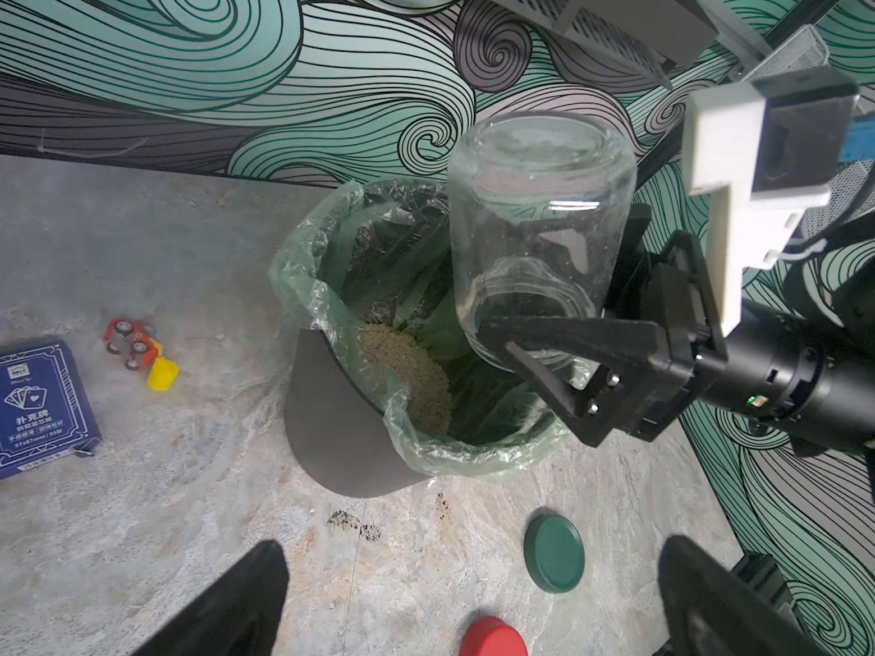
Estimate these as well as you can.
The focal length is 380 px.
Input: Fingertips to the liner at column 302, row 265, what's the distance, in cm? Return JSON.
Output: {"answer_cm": 16.2}
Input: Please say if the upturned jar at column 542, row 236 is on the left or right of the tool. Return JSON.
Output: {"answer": "right"}
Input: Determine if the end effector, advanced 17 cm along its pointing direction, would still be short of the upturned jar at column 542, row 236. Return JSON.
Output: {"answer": false}
